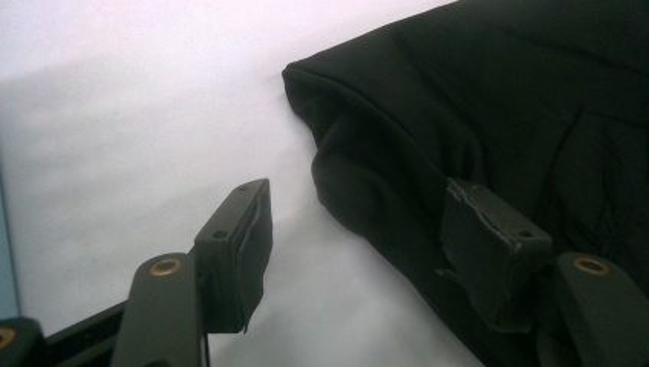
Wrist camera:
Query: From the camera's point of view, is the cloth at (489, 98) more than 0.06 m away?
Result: Yes
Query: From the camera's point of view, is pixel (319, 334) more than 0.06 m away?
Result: Yes
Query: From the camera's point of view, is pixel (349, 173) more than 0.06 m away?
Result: Yes
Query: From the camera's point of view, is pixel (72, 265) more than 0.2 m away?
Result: No
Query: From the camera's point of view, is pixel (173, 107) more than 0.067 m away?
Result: Yes
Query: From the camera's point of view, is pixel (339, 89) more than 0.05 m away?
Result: Yes
